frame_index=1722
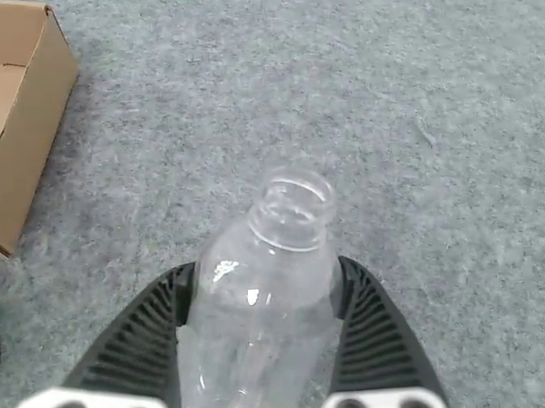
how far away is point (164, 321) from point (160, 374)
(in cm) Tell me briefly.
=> My estimate is 1.8 centimeters.
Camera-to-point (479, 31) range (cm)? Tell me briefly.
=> 43.3 centimeters.
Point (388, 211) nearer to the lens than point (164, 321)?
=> no
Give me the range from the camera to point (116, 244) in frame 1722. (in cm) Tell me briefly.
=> It's 26.5 centimeters away.
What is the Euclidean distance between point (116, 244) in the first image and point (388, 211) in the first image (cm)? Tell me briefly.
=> Straight line: 19.2 centimeters.
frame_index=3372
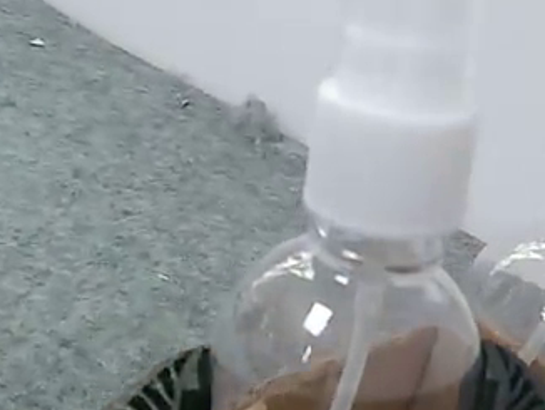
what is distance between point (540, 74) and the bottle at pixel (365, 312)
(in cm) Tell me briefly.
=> That's roughly 25.1 centimeters.
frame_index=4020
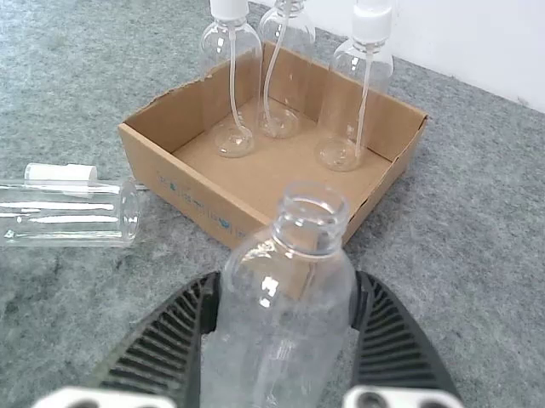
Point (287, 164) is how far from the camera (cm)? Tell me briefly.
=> Close to 31.3 centimeters.
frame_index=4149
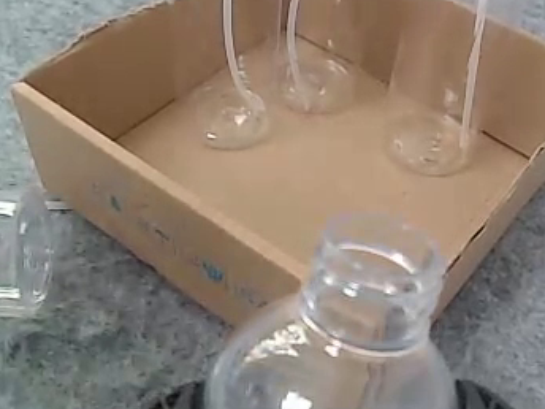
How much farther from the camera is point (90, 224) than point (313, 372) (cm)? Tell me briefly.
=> About 16.7 centimeters.
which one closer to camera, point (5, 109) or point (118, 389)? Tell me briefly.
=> Point (118, 389) sits closer.
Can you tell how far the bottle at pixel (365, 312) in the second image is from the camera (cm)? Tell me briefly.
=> Its depth is about 10.5 centimeters.
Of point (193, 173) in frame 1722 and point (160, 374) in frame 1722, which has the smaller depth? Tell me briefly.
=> Pretty sure it's point (160, 374) in frame 1722.
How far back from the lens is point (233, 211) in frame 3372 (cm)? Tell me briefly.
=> About 33.7 centimeters from the camera.
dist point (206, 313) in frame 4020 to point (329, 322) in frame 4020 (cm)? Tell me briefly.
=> Somewhere around 3.9 centimeters.
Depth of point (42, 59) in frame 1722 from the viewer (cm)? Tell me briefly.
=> Maybe 27.1 centimeters.
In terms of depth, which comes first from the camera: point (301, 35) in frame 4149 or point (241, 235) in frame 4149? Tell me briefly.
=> The closer one is point (241, 235) in frame 4149.
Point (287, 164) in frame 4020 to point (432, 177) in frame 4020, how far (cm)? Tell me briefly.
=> About 12.1 centimeters, straight-line.
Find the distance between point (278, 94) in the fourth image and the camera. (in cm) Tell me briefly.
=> I'd estimate 33.6 centimeters.
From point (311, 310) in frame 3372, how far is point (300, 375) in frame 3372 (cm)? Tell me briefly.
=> Around 1.0 centimeters.
